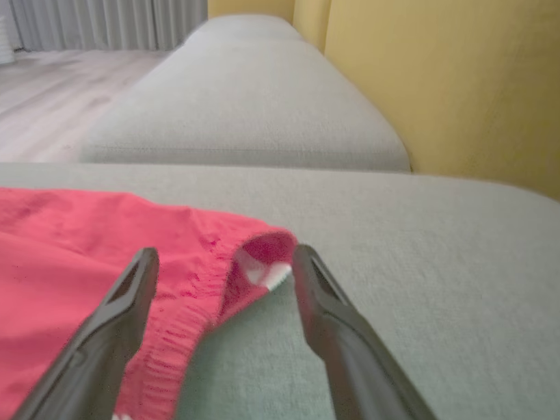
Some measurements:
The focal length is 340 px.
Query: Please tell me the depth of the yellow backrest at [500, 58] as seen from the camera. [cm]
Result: 45.5
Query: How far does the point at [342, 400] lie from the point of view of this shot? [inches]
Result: 2.8
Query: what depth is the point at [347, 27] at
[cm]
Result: 109.1
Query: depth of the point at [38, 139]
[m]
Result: 1.297
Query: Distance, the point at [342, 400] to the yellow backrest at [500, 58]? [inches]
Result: 20.0
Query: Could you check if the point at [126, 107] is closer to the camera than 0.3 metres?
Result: nope
